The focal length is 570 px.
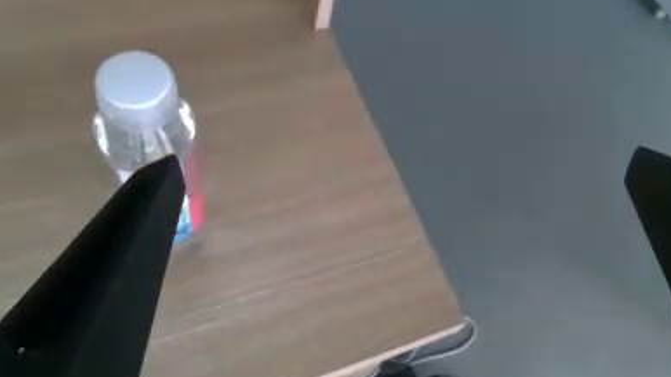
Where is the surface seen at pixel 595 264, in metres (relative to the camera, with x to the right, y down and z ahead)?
(0.651, 0.191, 1.380)

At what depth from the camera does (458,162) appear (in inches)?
57.28

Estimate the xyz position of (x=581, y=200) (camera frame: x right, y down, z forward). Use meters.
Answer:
(0.651, 0.032, 1.463)

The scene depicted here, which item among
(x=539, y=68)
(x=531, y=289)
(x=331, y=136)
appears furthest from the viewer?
(x=539, y=68)

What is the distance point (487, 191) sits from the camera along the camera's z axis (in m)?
1.428

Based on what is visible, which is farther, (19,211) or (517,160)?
(517,160)

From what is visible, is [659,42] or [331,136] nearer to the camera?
[331,136]

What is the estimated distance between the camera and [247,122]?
0.540 metres

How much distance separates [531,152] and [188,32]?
3.784 feet

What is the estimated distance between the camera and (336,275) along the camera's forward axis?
486 mm

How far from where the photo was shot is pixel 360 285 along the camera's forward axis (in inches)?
19.10

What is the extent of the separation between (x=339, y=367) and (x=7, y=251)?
27.4 centimetres

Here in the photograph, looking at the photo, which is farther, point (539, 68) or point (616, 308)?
point (539, 68)

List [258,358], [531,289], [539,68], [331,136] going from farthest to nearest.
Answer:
1. [539,68]
2. [531,289]
3. [331,136]
4. [258,358]

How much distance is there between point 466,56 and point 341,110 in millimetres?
1155

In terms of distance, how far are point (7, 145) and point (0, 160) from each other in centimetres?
1.6

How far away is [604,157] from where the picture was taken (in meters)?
1.538

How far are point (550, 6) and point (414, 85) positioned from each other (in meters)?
0.599

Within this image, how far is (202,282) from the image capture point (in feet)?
1.518

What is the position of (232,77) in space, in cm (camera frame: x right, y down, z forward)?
(-10.0, -10.9, 56.1)

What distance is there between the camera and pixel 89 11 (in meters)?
0.562

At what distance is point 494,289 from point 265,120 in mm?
933

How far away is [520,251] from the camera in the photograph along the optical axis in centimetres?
136.6
